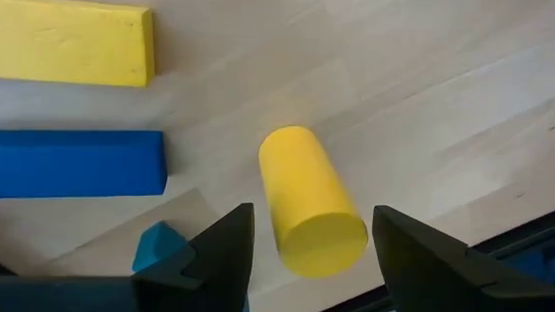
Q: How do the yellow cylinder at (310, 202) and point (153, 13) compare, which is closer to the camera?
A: The yellow cylinder at (310, 202) is closer to the camera.
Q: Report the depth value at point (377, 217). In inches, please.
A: Close to 3.9 in.
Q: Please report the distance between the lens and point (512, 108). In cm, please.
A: 16.7 cm, roughly.
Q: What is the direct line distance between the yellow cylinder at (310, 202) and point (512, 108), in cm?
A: It's about 13.8 cm.
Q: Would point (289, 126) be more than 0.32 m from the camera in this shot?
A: no
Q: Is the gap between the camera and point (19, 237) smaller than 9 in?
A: yes
